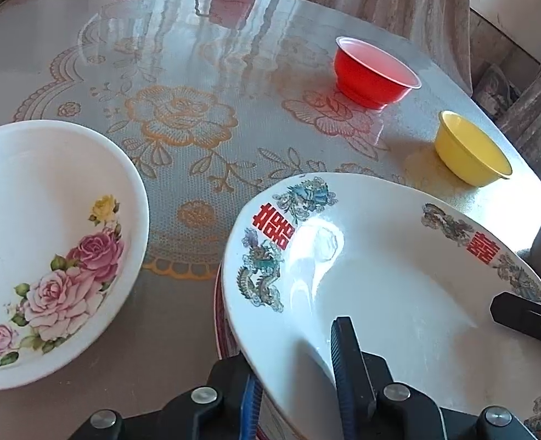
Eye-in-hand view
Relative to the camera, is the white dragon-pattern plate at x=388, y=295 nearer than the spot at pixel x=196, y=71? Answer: yes
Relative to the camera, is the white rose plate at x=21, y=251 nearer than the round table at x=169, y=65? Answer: yes
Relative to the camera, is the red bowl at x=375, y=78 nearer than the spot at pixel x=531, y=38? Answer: yes
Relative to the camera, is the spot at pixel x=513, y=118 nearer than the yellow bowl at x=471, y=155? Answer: no
